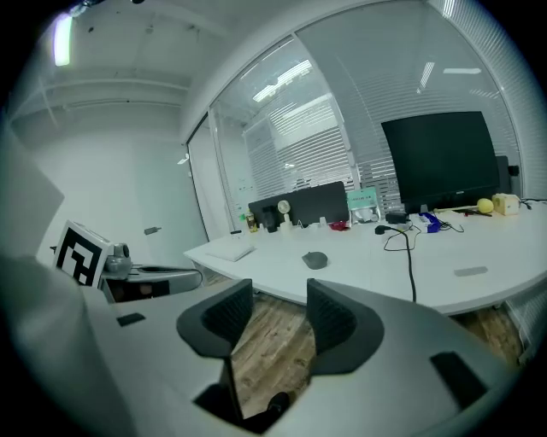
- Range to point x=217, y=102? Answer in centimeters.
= 121.2
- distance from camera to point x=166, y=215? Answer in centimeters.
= 157.8
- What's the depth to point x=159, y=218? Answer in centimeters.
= 150.0
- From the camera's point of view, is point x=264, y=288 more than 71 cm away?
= No
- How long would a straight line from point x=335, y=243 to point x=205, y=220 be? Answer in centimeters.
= 206.7
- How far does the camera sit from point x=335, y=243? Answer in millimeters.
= 493
